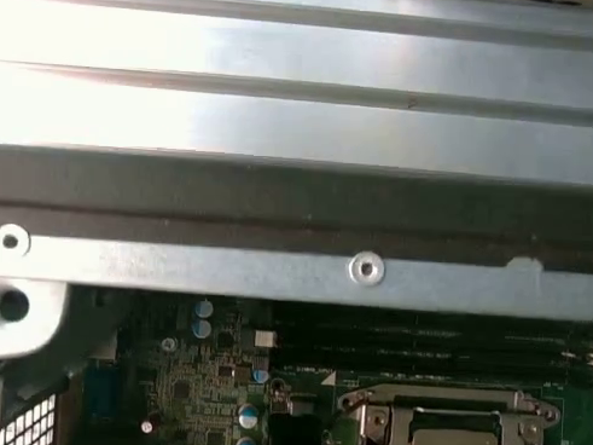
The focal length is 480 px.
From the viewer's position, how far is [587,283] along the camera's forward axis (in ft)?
0.23

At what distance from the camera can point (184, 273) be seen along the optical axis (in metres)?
0.07

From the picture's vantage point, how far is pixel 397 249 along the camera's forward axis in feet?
0.23

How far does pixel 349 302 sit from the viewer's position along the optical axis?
6.8 centimetres

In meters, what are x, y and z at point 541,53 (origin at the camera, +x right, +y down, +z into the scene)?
(0.128, -0.088, 0.264)

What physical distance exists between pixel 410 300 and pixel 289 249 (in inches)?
0.74

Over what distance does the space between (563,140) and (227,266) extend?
0.821ft

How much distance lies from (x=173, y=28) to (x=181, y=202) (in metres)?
0.21

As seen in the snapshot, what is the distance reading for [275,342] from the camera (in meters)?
0.21

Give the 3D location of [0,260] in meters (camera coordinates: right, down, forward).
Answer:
(-0.041, 0.005, 0.063)

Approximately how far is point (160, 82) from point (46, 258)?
0.20 metres

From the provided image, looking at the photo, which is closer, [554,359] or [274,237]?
[274,237]

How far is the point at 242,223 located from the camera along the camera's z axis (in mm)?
67

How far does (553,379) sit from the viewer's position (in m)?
0.22

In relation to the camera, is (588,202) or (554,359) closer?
(588,202)

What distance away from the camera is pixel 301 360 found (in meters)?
0.21

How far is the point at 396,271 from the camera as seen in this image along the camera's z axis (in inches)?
2.71

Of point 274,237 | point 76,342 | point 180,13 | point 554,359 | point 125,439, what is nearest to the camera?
point 274,237

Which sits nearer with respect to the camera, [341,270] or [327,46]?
[341,270]

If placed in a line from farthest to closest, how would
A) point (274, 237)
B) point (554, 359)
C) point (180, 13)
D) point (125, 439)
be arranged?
point (180, 13) → point (554, 359) → point (125, 439) → point (274, 237)

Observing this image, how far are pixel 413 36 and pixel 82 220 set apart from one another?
23.4 centimetres

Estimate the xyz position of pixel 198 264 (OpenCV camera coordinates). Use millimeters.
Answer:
(-14, 6, 66)
